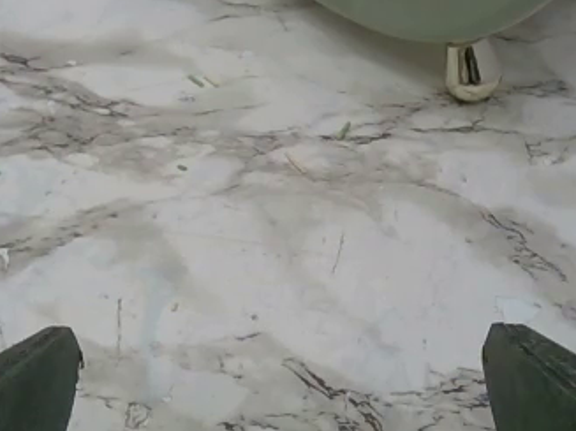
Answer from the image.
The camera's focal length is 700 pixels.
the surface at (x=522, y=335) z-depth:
13.1 cm.
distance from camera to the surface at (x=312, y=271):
25.5 cm.
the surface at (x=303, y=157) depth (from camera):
29.1 cm.
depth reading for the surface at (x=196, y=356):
23.1 cm.
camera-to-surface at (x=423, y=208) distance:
27.7 cm.
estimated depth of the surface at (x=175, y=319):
23.9 cm.
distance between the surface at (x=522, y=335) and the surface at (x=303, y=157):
17.1 cm.
